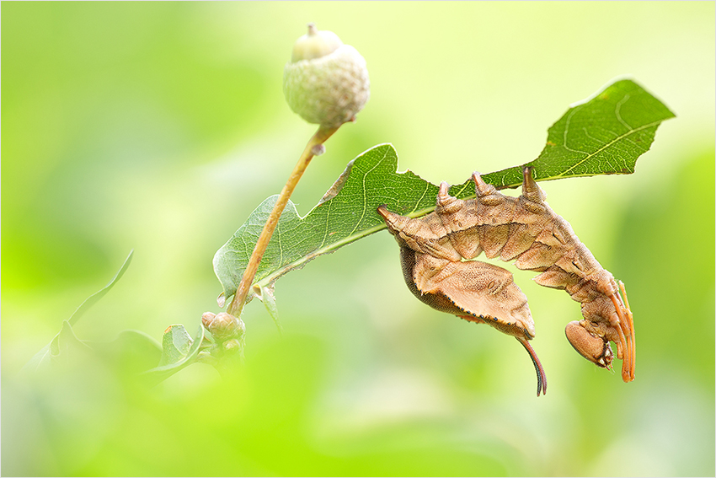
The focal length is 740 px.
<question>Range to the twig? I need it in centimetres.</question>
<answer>10.4 centimetres</answer>
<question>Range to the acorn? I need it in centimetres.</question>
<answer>9.2 centimetres</answer>
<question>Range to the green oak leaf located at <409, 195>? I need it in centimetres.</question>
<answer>13.1 centimetres</answer>
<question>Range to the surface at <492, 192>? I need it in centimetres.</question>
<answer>13.1 centimetres</answer>
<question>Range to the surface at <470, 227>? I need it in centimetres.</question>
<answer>13.6 centimetres</answer>
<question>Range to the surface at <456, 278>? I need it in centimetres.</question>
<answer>14.2 centimetres</answer>
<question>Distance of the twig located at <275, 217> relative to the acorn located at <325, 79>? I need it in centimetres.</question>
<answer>2.2 centimetres</answer>
